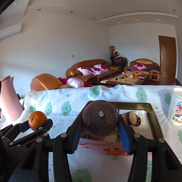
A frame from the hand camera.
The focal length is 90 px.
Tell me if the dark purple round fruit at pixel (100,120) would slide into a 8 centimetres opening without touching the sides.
Yes.
